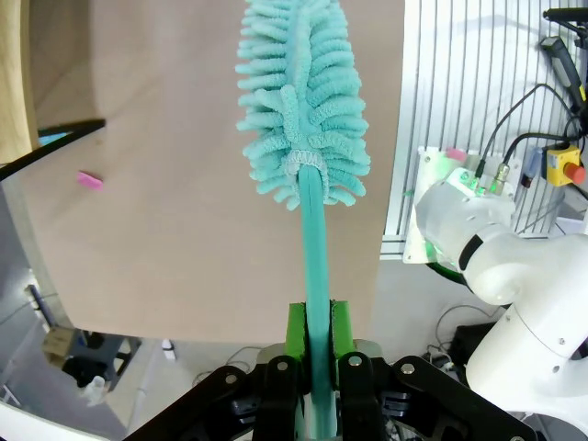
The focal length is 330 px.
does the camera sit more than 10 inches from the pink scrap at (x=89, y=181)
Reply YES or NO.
YES
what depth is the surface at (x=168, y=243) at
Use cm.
roughly 48.1 centimetres
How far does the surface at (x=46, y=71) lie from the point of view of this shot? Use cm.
roughly 34.4 centimetres
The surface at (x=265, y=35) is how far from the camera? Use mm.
roughly 144 millimetres
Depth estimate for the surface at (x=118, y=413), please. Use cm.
roughly 224.6 centimetres
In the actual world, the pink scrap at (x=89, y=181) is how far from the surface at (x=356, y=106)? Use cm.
roughly 44.0 centimetres
